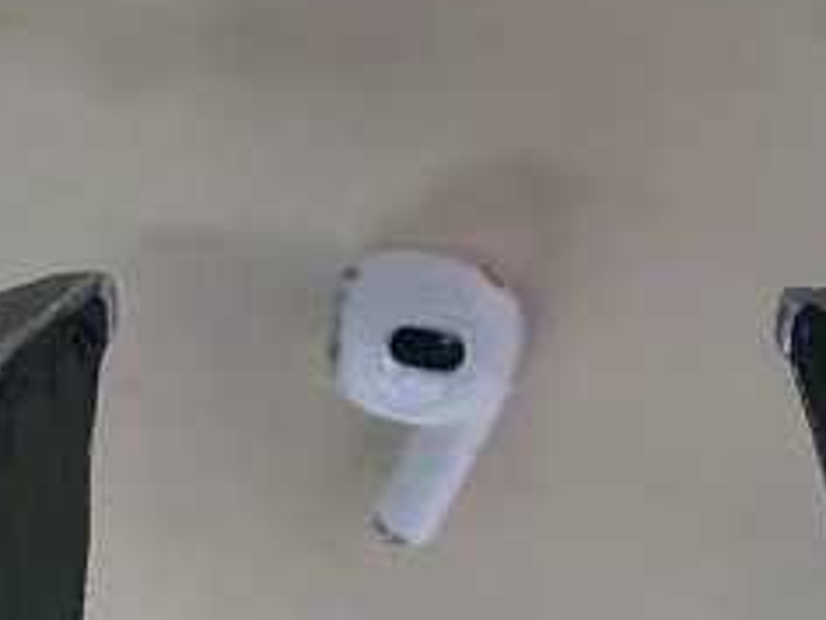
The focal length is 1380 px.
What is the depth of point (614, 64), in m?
0.114
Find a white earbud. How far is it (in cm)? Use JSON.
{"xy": [428, 331], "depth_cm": 12.0}
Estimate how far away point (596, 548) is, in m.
0.128
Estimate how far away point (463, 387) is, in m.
0.120
